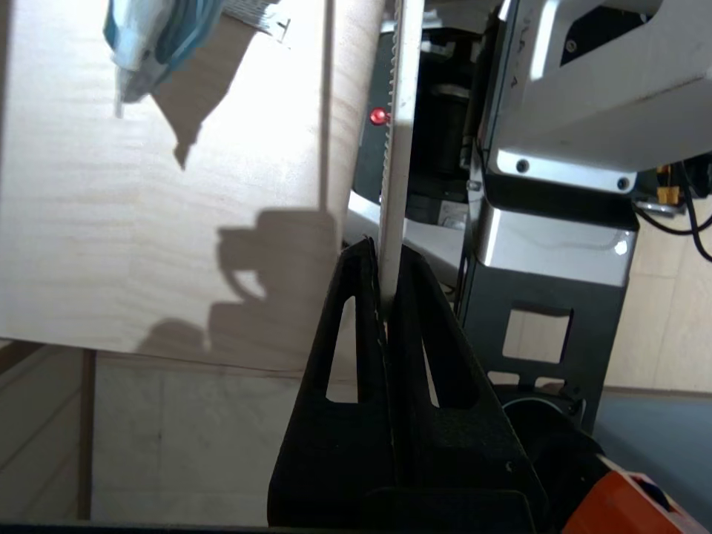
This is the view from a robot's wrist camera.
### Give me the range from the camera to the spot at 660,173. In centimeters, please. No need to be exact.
43 centimeters.

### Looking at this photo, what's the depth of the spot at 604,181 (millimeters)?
434 millimeters.

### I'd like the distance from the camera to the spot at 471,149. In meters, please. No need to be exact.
0.51 meters.

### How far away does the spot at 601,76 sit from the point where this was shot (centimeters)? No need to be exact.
28 centimeters.

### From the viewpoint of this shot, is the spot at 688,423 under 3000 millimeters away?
Yes.

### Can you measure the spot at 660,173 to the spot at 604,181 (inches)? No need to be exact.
2 inches.

